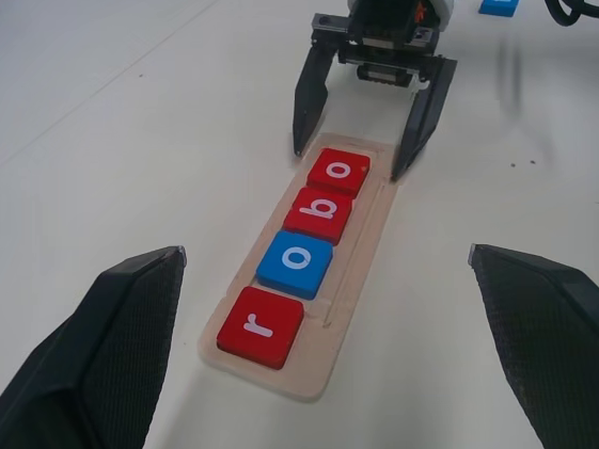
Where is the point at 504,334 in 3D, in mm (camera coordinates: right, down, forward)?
(44, 24, 90)

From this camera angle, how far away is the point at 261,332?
0.182 metres

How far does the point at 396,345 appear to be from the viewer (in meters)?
0.184

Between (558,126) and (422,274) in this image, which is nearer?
(422,274)

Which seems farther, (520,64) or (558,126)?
(520,64)

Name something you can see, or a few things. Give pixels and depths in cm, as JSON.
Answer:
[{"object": "wooden tray", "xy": [363, 236], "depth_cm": 22.2}, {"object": "blue tile", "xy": [499, 3], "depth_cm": 39.3}]

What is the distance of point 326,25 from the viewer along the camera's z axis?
0.259m

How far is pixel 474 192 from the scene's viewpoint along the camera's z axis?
0.242m

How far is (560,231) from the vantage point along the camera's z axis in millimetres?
220

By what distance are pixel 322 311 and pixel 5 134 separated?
0.287 m

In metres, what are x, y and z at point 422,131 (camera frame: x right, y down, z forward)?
(0.070, -0.053, 0.242)

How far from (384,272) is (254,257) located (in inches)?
2.58

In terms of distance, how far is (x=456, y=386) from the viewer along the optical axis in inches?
6.73

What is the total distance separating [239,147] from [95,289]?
0.723ft

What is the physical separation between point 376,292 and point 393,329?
0.020 meters

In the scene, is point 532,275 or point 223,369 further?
point 223,369

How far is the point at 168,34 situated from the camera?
415 mm

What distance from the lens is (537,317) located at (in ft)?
0.258
